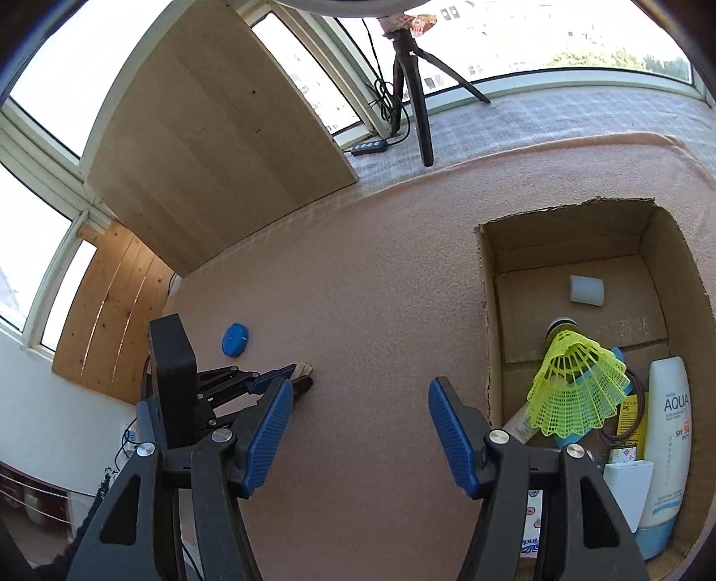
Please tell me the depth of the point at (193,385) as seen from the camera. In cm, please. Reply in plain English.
Estimated at 14.5 centimeters.
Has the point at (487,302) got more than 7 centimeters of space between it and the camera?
yes
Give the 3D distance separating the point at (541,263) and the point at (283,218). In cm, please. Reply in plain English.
Roughly 40.5 centimeters.
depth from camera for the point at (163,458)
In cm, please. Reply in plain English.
Somewhere near 6.3 centimeters.
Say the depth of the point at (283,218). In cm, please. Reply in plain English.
Close to 45.1 centimeters.
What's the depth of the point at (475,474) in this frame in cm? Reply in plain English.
Maybe 6.3 centimeters.
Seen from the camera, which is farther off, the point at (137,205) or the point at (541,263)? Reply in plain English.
The point at (137,205), it's more distant.
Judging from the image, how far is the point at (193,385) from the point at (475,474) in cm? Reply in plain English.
They're about 15.9 centimeters apart.
